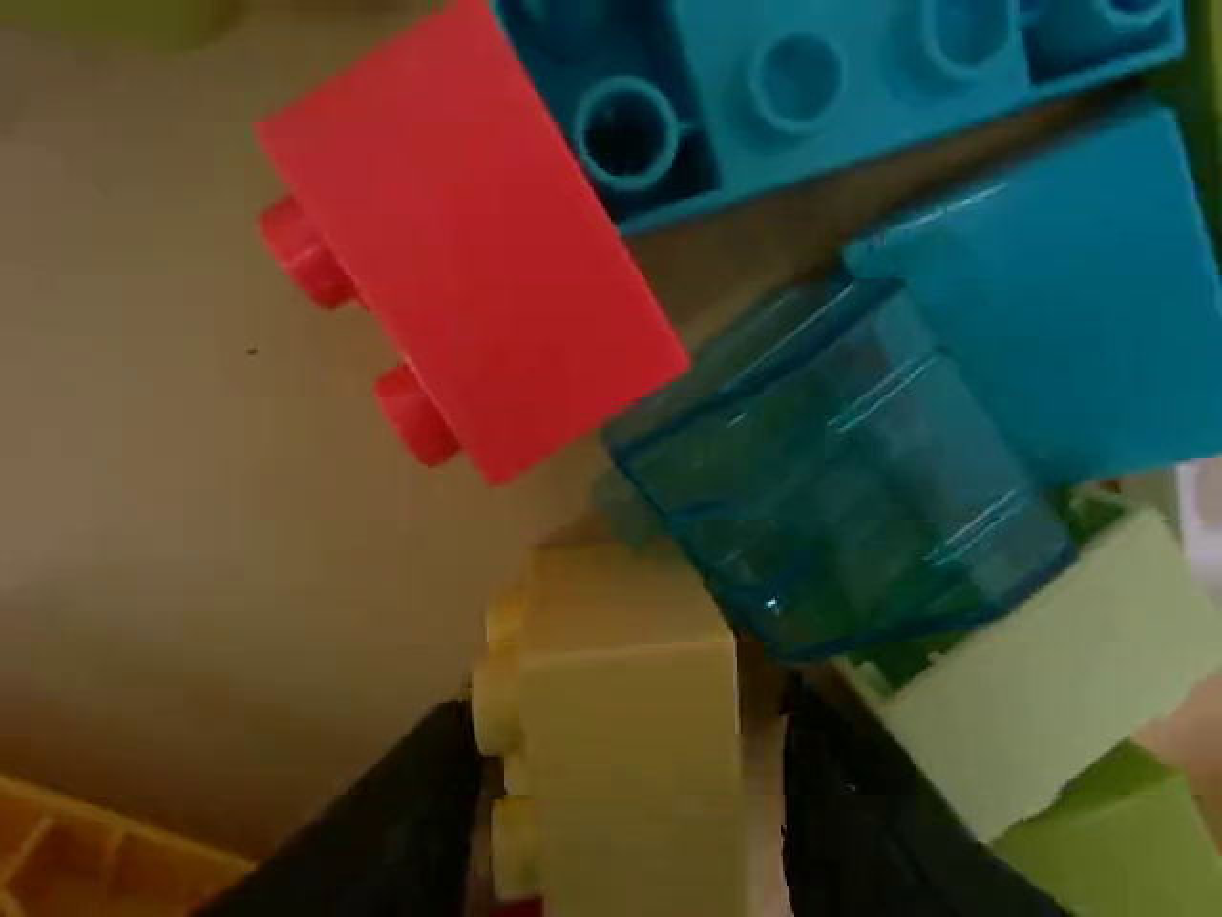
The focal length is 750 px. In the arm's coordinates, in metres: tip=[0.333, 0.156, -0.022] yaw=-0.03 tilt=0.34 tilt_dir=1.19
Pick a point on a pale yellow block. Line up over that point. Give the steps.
Pale yellow block: at (629, 767)
Spot straight below the gripper: (631, 736)
Offset right in the image ≈ -0.004 m
Offset up in the image ≈ 0.013 m, ignoring height (the point only appears below the landing spot because of the viewpoint)
Image right, in the arm's axes = (cos(yaw), sin(yaw)) = (cos(-0.03), sin(-0.03)) = (1.000, -0.030)
Image up, in the arm's axes = (-sin(yaw), cos(yaw)) = (0.030, 1.000)
Move = offset right * image right + offset up * image up = -0.004 * (1.000, -0.030) + 0.013 * (0.030, 1.000) = (-0.004, 0.013) m
New position = tip + move = (0.333, 0.156) + (-0.004, 0.013) = (0.329, 0.169) m
Distance to move = sqrt((-0.004)^2 + 0.013^2) = 0.014 m
Lined up before the move (within 0.02 m)? 0.014 < 0.02, so yes
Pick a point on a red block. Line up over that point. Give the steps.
Red block: at (478, 230)
Spot straight below the gripper: (631, 736)
Offset right in the image ≈ -0.015 m
Offset up in the image ≈ 0.058 m
Image right, in the arm's axes = (cos(yaw), sin(yaw)) = (cos(-0.03), sin(-0.03)) = (1.000, -0.030)
Image up, in the arm's axes = (-sin(yaw), cos(yaw)) = (0.030, 1.000)
Move = offset right * image right + offset up * image up = -0.015 * (1.000, -0.030) + 0.058 * (0.030, 1.000) = (-0.013, 0.058) m
New position = tip + move = (0.333, 0.156) + (-0.013, 0.058) = (0.320, 0.214) m
Distance to move = sqrt((-0.013)^2 + 0.058^2) = 0.059 m
Lined up before the move (within 0.02 m)? 0.059 >= 0.02, so no
